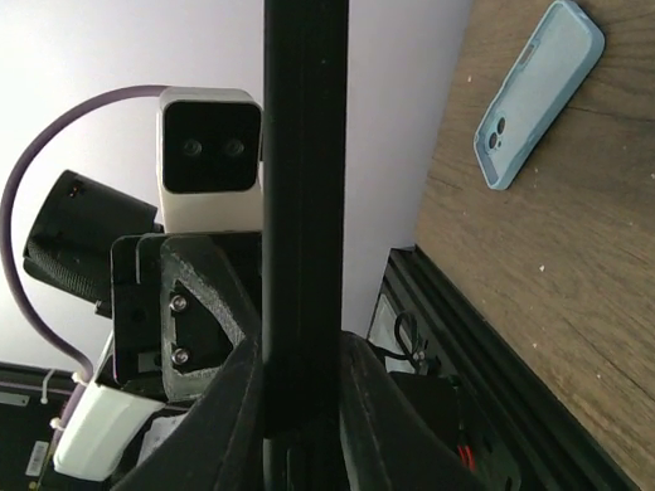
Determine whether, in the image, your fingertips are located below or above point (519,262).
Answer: In the image, the fingertips are below point (519,262).
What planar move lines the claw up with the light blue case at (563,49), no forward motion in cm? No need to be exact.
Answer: 20 centimeters to the right / 1 centimeter up.
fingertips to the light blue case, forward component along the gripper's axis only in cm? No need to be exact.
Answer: Around 31 centimeters.
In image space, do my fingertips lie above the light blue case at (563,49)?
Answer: No.
